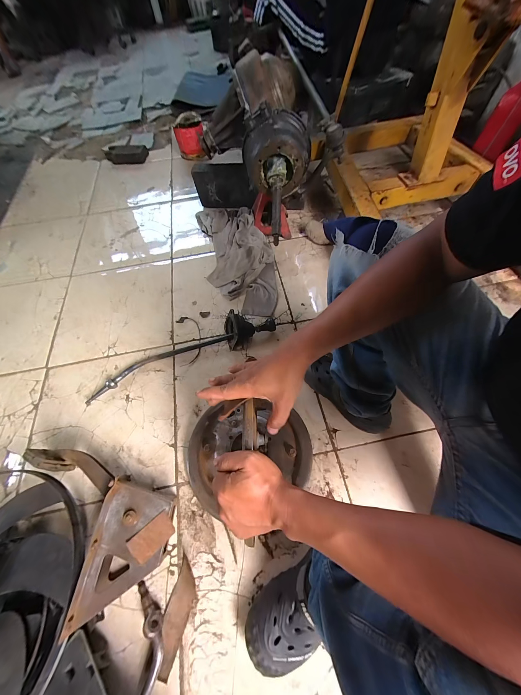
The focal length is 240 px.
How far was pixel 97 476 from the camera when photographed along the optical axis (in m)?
0.528

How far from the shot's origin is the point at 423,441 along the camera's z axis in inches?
23.15

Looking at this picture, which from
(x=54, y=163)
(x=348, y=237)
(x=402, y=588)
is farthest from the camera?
(x=54, y=163)

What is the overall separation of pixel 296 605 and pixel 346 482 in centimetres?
24.5

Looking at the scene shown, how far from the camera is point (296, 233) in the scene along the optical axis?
0.969 m

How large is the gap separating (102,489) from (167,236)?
90.0 centimetres

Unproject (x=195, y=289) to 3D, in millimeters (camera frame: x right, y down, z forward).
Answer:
(-236, -213, 859)

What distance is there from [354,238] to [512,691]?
0.436 metres

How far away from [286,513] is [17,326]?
3.302 feet

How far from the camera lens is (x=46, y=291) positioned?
0.840 meters

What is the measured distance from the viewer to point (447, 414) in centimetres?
32.3

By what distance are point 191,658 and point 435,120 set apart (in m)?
1.344

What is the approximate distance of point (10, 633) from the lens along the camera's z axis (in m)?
0.403

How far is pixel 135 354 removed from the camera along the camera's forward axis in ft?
2.432

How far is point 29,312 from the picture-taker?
0.801 metres

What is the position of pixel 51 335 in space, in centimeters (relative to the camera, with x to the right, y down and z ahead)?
(-67.7, -3.8, 76.3)

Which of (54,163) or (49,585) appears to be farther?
(54,163)

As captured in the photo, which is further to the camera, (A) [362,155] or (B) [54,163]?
(B) [54,163]

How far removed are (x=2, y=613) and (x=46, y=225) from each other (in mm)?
1223

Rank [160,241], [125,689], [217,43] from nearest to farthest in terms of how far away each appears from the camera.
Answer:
[125,689] < [160,241] < [217,43]

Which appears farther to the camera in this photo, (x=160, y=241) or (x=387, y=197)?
(x=160, y=241)

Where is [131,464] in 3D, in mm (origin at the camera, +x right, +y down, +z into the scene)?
(-326, 298, 599)

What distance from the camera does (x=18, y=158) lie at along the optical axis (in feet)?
3.914
